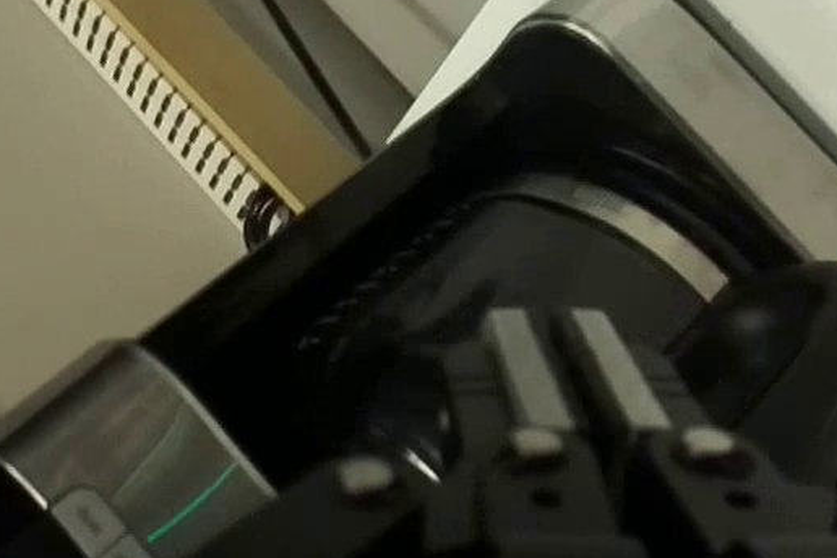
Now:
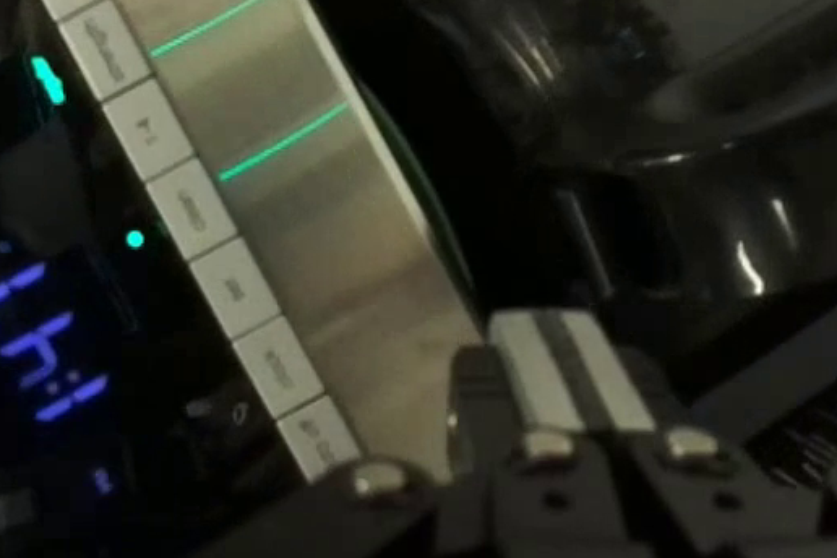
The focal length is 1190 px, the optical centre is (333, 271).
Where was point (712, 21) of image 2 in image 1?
hidden
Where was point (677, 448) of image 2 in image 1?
on the gripper
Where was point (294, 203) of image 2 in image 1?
out of view
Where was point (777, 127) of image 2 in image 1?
hidden
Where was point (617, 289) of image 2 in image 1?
out of view
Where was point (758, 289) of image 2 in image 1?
out of view
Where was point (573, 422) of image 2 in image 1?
on the gripper
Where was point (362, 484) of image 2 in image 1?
on the gripper
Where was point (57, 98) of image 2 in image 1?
out of view
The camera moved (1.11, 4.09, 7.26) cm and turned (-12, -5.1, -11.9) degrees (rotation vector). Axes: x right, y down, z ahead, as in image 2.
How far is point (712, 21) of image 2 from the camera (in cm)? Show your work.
In image 1: hidden, so can't triangulate
Depth by eye ≈ 27.3 cm
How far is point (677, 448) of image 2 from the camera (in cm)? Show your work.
In image 1: it moves with the camera, so can't triangulate
Depth by eye ≈ 13.0 cm
